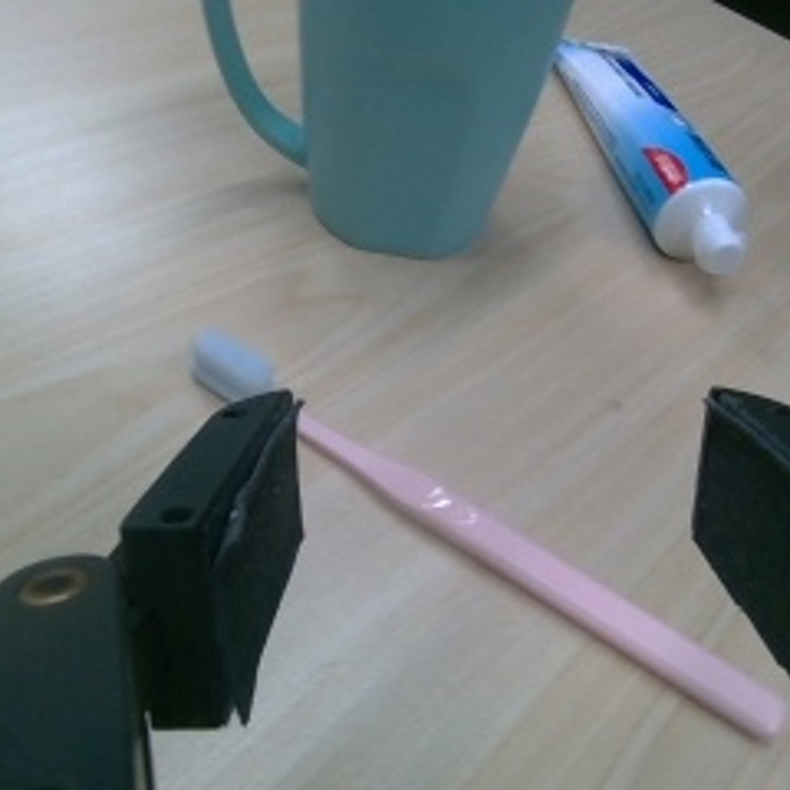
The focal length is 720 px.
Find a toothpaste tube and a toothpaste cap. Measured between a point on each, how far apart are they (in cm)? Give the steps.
Toothpaste tube: pixel (686, 192), depth ≈ 27.9 cm
Toothpaste cap: pixel (719, 245), depth ≈ 26.9 cm
Difference in the image plane ≈ 2.4 cm
Depth difference = 27.9 - 26.9 = 1.0 cm
Straight-line distance = sqrt(difference in the image plane^2 + depth difference^2) = sqrt(2.4^2 + 1.0^2) = 2.6 cm
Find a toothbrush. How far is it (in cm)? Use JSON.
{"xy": [235, 370], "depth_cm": 20.4}
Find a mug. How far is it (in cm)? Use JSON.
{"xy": [422, 70], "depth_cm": 20.5}
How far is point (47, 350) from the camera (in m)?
0.21
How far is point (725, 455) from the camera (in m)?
0.09
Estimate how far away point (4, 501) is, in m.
0.18
